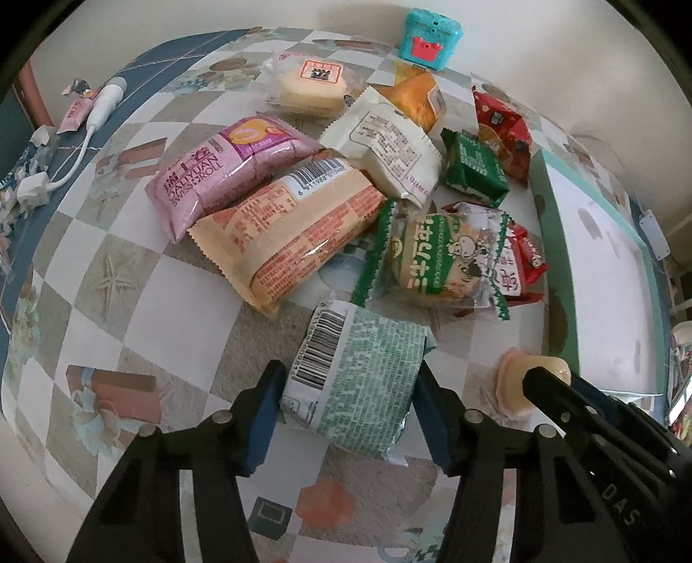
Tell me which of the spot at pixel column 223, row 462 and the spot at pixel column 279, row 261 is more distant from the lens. the spot at pixel column 279, row 261
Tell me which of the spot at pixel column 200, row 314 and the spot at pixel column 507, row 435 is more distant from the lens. the spot at pixel column 200, row 314
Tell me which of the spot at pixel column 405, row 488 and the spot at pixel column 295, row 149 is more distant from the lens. the spot at pixel column 295, row 149
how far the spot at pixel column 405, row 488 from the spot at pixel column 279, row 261 13.5 cm
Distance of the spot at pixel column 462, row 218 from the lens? 12.7 cm
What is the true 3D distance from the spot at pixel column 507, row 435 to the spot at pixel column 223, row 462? 8.6 cm
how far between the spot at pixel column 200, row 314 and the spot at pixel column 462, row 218 15.0 cm
